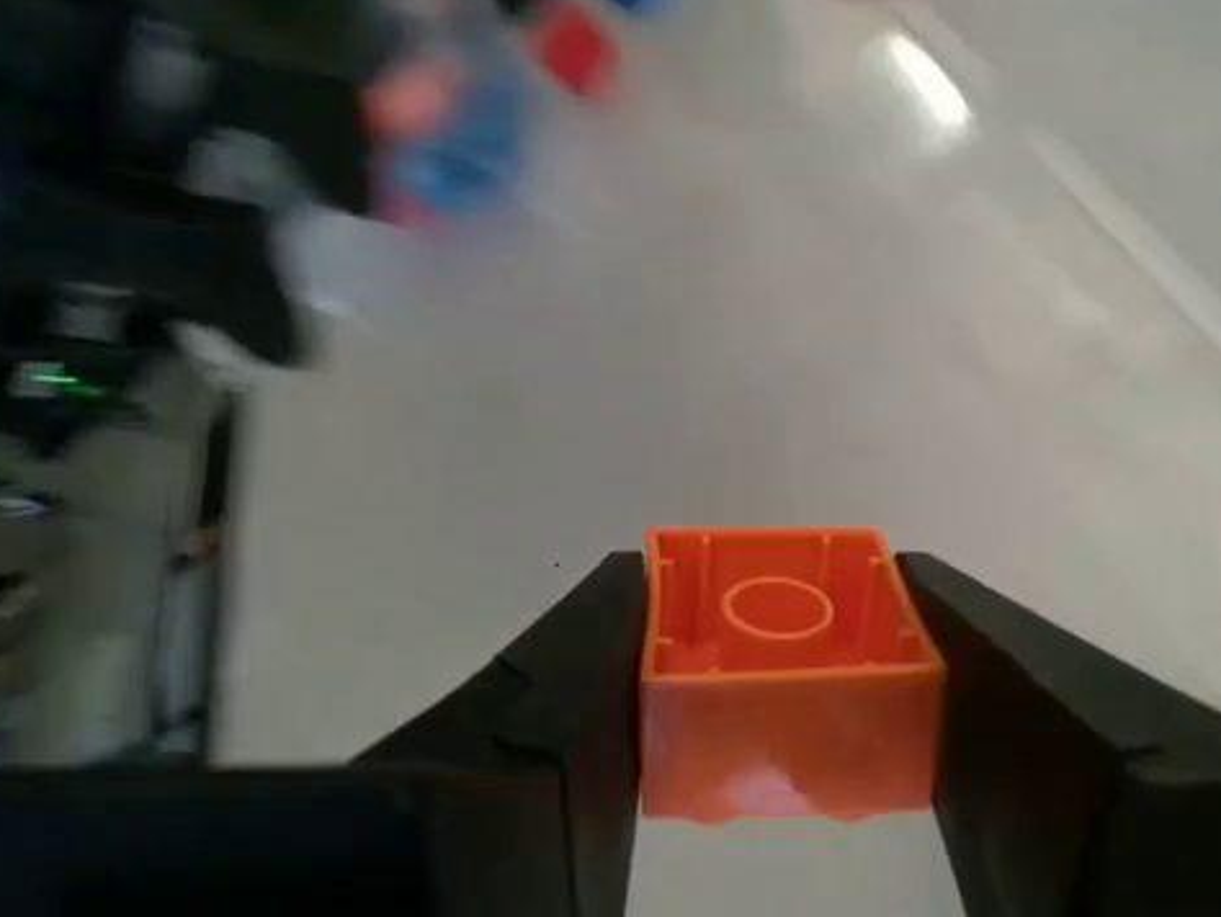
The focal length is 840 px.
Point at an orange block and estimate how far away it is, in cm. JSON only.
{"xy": [784, 665], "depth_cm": 9.2}
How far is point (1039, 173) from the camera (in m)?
0.261
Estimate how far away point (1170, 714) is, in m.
0.064
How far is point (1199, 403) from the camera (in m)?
0.209
